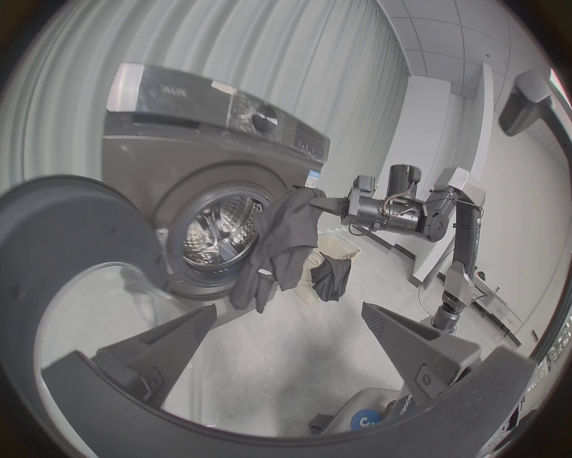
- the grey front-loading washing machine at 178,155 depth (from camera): 22.7 cm.
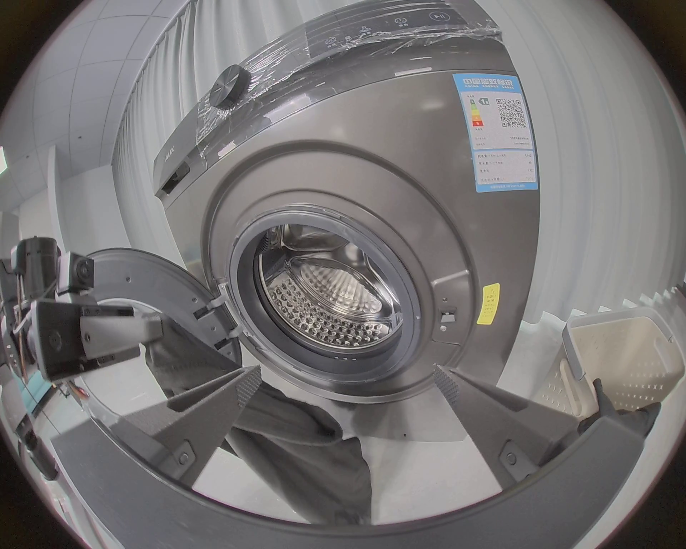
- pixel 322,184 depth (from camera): 18.5 cm.
